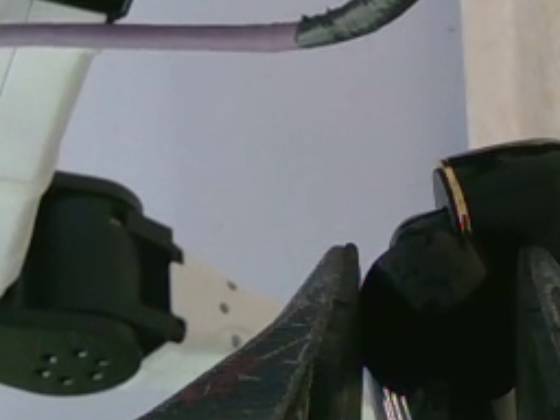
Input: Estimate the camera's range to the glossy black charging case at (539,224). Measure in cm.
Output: around 14.4 cm
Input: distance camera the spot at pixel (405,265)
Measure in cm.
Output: around 13.8 cm
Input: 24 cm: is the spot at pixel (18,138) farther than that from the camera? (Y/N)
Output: Y
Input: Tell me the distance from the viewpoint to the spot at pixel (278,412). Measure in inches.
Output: around 3.4 in
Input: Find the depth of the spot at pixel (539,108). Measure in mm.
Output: around 648 mm
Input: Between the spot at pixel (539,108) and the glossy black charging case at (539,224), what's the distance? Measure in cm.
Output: around 52.9 cm
